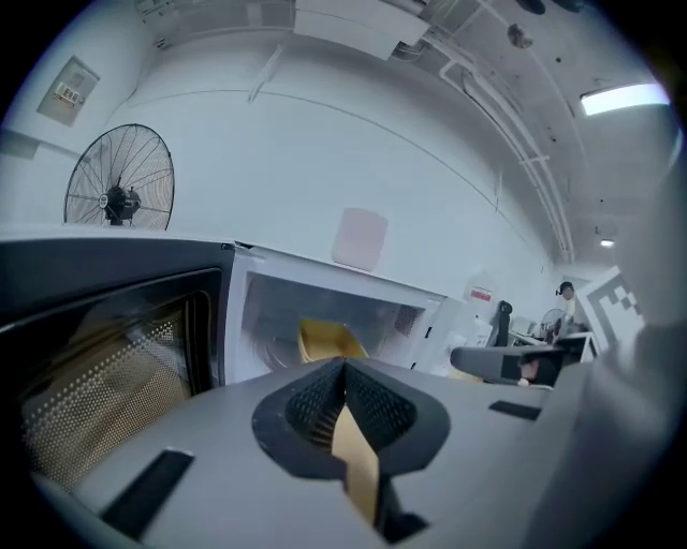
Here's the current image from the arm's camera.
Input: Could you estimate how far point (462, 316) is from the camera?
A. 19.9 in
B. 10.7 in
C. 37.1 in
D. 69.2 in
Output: B
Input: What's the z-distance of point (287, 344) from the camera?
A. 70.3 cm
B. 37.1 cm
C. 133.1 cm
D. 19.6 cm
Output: B
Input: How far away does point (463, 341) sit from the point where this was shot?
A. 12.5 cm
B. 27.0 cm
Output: B
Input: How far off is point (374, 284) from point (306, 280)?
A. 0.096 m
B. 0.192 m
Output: A
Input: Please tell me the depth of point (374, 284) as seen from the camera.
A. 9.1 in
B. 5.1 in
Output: A
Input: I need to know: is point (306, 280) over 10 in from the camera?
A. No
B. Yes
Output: A
